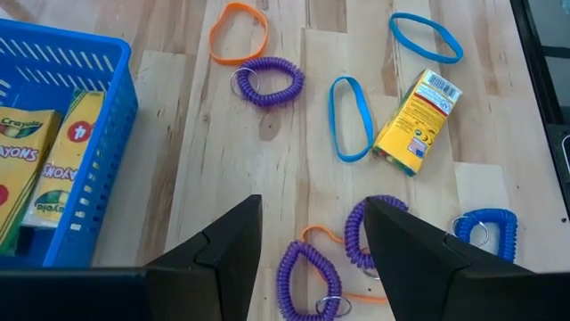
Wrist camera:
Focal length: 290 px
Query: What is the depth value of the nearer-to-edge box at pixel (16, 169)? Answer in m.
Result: 0.181 meters from the camera.
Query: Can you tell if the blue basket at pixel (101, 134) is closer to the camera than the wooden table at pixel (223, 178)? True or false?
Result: True.
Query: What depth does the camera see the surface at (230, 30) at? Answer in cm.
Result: Maybe 25.6 centimeters.
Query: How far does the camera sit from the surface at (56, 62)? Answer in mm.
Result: It's 193 millimeters away.
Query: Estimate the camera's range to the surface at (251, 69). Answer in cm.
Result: Close to 23.9 centimeters.
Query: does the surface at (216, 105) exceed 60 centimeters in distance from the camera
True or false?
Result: False.
